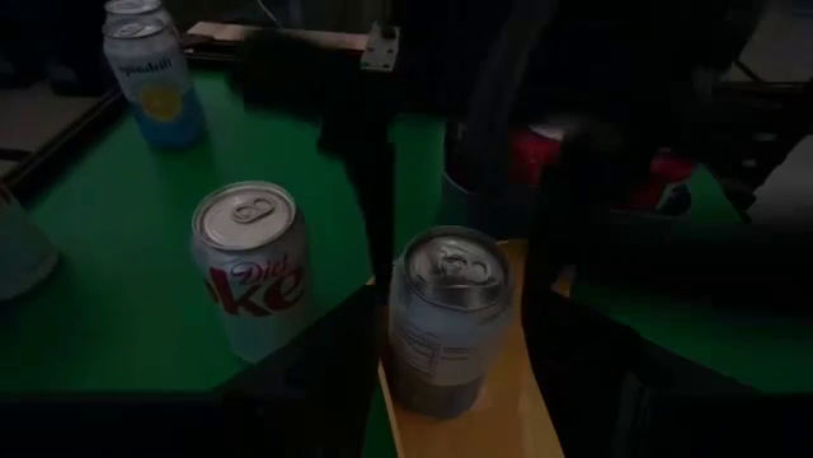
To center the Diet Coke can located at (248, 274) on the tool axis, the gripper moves 3.7 inches left and 1.5 inches down.
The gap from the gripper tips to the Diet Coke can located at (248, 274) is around 5.5 inches.
